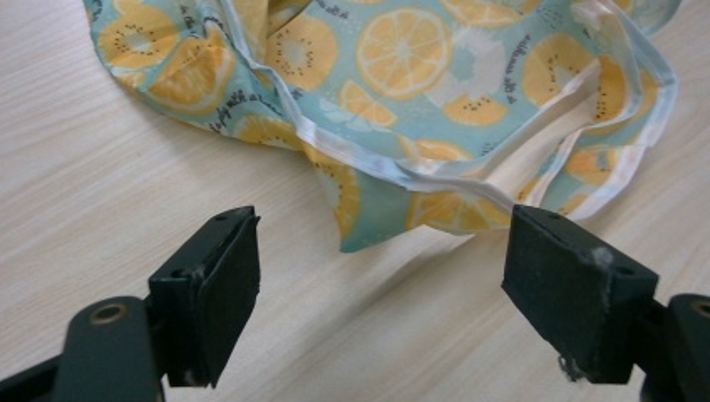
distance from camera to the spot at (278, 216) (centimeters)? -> Its depth is about 16.6 cm.
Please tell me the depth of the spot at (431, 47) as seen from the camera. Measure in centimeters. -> It's roughly 18.8 cm from the lens.
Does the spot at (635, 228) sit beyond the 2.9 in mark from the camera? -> yep
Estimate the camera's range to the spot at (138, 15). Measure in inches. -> About 8.9 in.
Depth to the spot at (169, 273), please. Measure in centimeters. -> 6.6 cm or so.
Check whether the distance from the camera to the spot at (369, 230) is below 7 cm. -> nope
